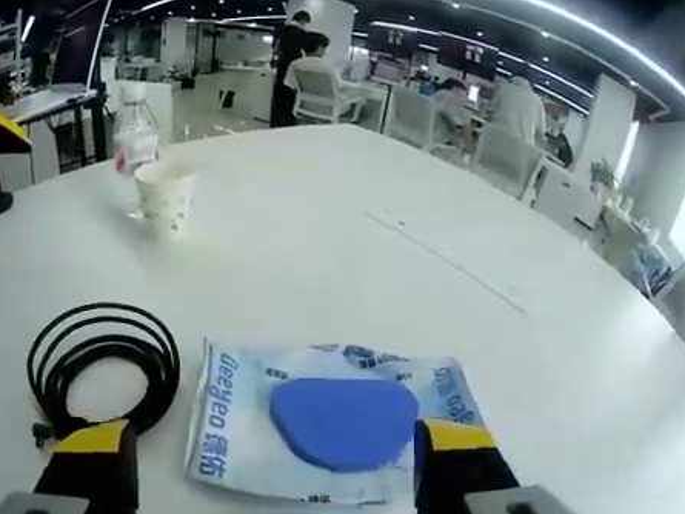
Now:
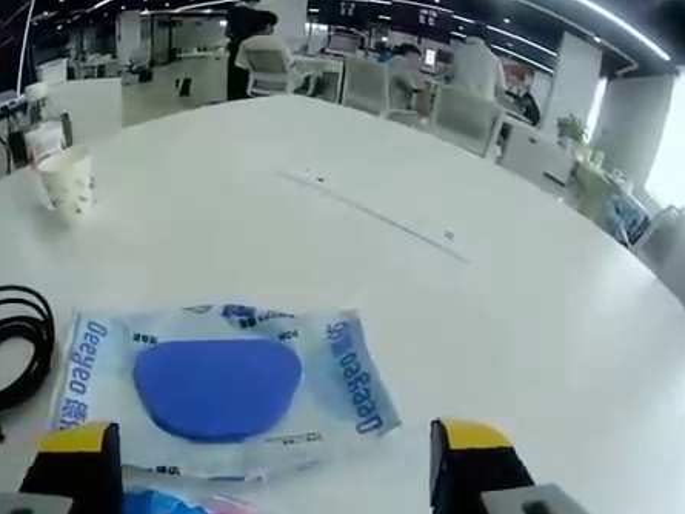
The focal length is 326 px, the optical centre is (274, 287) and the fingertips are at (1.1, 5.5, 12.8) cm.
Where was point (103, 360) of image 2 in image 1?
[240, 394]
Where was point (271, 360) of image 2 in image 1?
[392, 399]
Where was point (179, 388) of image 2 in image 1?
[316, 423]
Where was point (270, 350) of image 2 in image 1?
[390, 389]
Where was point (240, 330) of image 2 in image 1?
[361, 370]
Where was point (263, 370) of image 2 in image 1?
[386, 407]
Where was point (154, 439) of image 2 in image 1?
[300, 471]
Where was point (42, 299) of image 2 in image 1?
[158, 322]
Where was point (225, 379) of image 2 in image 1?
[359, 416]
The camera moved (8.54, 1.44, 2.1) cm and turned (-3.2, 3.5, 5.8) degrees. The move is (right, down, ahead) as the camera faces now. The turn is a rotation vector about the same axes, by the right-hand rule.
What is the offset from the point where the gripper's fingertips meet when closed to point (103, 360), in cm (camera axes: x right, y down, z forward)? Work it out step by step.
In image 1: (240, 394)
Lens distortion: too large to triangulate
Depth by eye: about 19.4 cm
Right of the camera: about -11.5 cm
Down from the camera: about 5.0 cm
From the fingertips = (right, down, depth) - fingertips = (-11.5, 5.0, 19.4) - (1.1, 5.5, 12.8) = (-12.6, -0.5, 6.6) cm
Between the fingers? no
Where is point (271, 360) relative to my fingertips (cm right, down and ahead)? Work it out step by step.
In image 1: (392, 399)
Lens distortion: too large to triangulate
Depth by eye: about 20.7 cm
Right of the camera: about -0.2 cm
Down from the camera: about 4.8 cm
From the fingertips = (right, down, depth) - fingertips = (-0.2, 4.8, 20.7) - (1.1, 5.5, 12.8) = (-1.3, -0.7, 7.9) cm
Between the fingers? no
